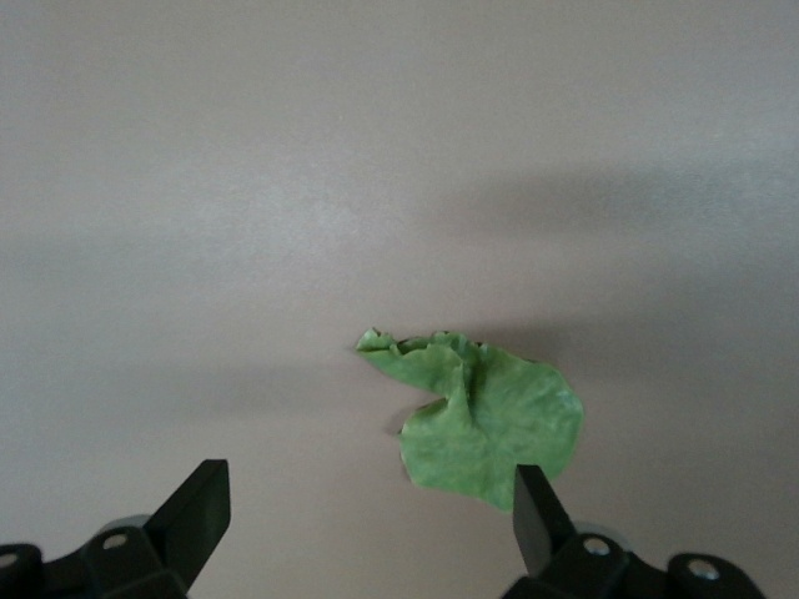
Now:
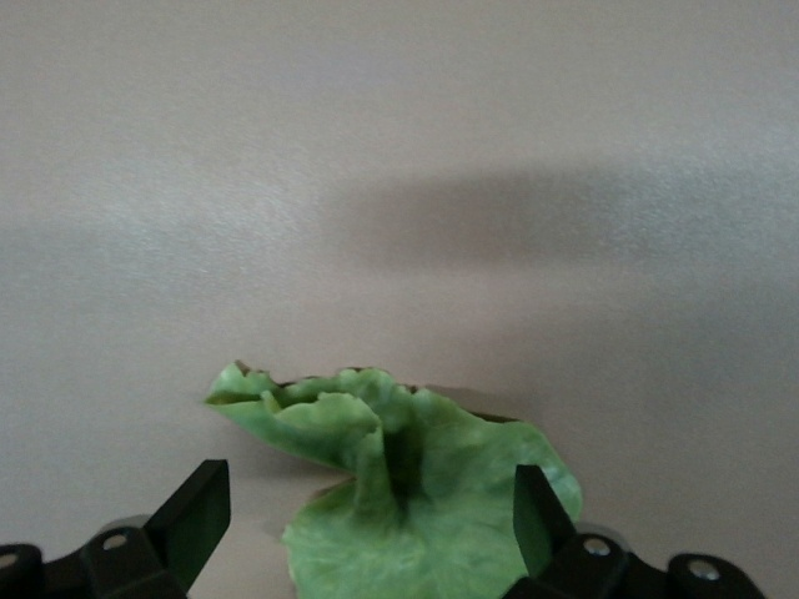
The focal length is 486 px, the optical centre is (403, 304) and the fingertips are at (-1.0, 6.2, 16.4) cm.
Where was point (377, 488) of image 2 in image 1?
[458, 402]
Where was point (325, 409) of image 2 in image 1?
[429, 354]
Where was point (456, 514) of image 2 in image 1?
[505, 420]
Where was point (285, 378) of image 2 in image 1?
[402, 337]
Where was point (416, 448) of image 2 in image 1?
[481, 377]
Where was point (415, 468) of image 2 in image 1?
[480, 389]
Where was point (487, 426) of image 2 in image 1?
[524, 364]
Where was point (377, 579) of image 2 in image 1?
[457, 458]
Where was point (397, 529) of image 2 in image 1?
[470, 427]
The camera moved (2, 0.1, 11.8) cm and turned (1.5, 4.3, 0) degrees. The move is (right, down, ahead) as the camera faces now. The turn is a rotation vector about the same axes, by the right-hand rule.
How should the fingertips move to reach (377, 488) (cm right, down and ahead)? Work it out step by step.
Same point in image 1: (458, 402)
Lens distortion: small
With the camera's turn undone = (458, 402) rotated by (-1.5, -4.3, 0) degrees = (422, 415)
Parallax in y = 415 - 488 = -73 px
Pixels from centre = 415 - 304 = 111 px
Depth = (focal length × move down - pixels from centre × move ahead) / parallax = (486 × 0.1 - 111 × 11.8) / (-73) = (48.6 - 1309.8) / (-73) = -1261.2 / (-73) = 17.3 cm
Right of the camera = (x - centre x) × depth / focal length = (377 - 403) × 17.3 / 486 = -0.9 cm
Down from the camera = (y - centre y) × depth / focal length = (488 - 304) × 17.3 / 486 = 6.5 cm
From the fingertips = (right, down, depth) - fingertips = (-0.9, 6.5, 17.3) - (-1.0, 6.2, 16.4) = (0.1, 0.3, 0.9) cm
Between the fingers? maybe
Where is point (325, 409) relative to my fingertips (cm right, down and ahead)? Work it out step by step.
Same point in image 1: (429, 354)
Lens distortion: small
With the camera's turn undone = (429, 354) rotated by (-1.5, -4.3, 0) degrees = (393, 367)
Parallax in x = 393 - 325 = 68 px
Pixels from centre = 393 - 403 = -10 px
Depth = (focal length × move right - pixels from centre × move ahead) / parallax = (486 × 2 - (-10) × 11.8) / 68 = (972 - (-118)) / 68 = 1090 / 68 = 16.0 cm
Right of the camera = (x - centre x) × depth / focal length = (325 - 403) × 16.0 / 486 = -2.6 cm
Down from the camera = (y - centre y) × depth / focal length = (409 - 304) × 16.0 / 486 = 3.5 cm
From the fingertips = (right, down, depth) - fingertips = (-2.6, 3.5, 16.0) - (-1.0, 6.2, 16.4) = (-1.6, -2.7, -0.4) cm
Between the fingers? no
